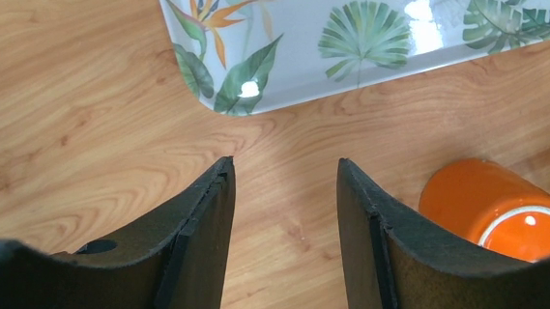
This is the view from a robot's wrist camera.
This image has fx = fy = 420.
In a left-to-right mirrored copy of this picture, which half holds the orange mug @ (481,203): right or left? left
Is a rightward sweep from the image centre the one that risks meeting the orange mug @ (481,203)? yes
